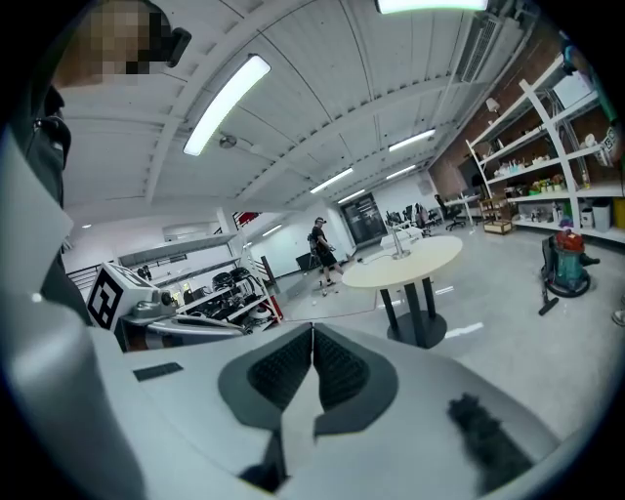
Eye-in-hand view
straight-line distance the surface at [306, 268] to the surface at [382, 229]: 2.96 m
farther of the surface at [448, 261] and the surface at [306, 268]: The surface at [306, 268]
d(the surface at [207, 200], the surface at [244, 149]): 1.39 m
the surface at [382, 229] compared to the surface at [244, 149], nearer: The surface at [244, 149]
